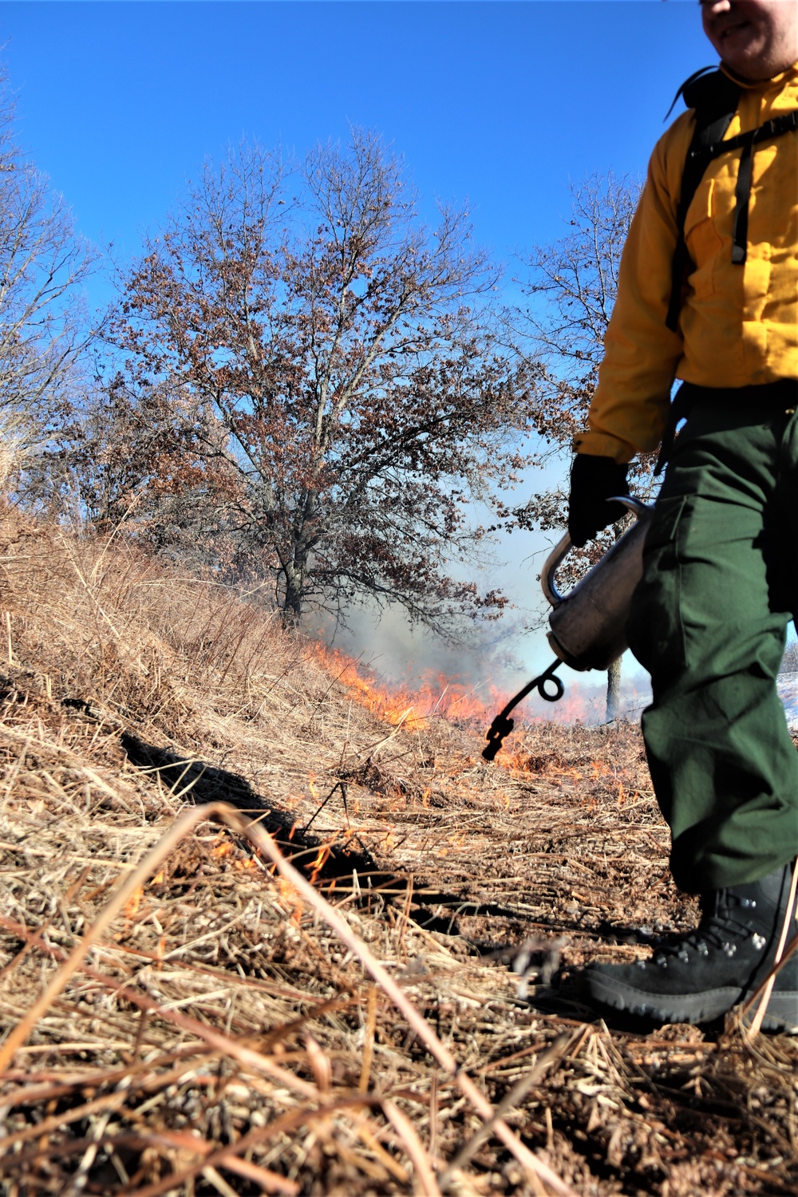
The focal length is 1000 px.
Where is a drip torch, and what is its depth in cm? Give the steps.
Location: (585, 614)
Edge pixels: (491, 758), (649, 507)
Span in pixels = sqrt((649 - 491)^2 + (758 - 507)^2) = 297 px
Actual span ≈ 48.9 cm
Distance = focal length * actual span / span in pixels = 1000 * 48.9 / 297 = 164.6 cm
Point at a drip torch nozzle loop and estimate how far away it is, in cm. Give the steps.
Location: (503, 715)
Edge pixels: (482, 756), (561, 662)
Span in pixels = sqrt((561 - 482)^2 + (756 - 662)^2) = 123 px
Actual span ≈ 20.8 cm
Distance = focal length * actual span / span in pixels = 1000 * 20.8 / 123 = 169.1 cm
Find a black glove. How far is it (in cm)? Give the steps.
Location: (594, 495)
Edge pixels: (580, 547), (603, 457)
Span in pixels = sqrt((603 - 580)^2 + (547 - 457)^2) = 93 px
Actual span ≈ 15.0 cm
Distance = focal length * actual span / span in pixels = 1000 * 15.0 / 93 = 161.3 cm
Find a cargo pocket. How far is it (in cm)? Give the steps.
Location: (661, 598)
Edge pixels: (656, 689), (665, 497)
Span in pixels = sqrt((665 - 656)^2 + (689 - 497)^2) = 192 px
Actual span ≈ 26.1 cm
Distance = focal length * actual span / span in pixels = 1000 * 26.1 / 192 = 135.9 cm
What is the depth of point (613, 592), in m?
1.619
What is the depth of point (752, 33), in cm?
135.7
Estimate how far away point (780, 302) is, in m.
1.347
